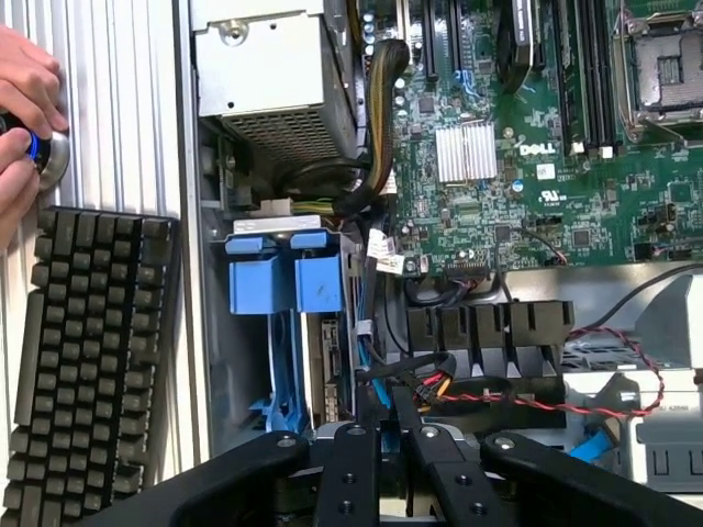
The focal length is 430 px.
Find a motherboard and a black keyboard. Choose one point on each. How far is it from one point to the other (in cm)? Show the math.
Motherboard: pixel (547, 115), depth ~ 33.5 cm
Black keyboard: pixel (99, 326), depth ~ 36.2 cm
Gap in the image plane ~ 40.3 cm
Depth gap = 36.2 - 33.5 = 2.7 cm
Total distance = sqrt(gap in the image plane**2 + depth gap**2) = sqrt(40.3**2 + 2.7**2) = 40.4 cm
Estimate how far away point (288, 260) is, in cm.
24.0
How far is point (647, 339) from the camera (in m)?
0.283
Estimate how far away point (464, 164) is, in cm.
33.3
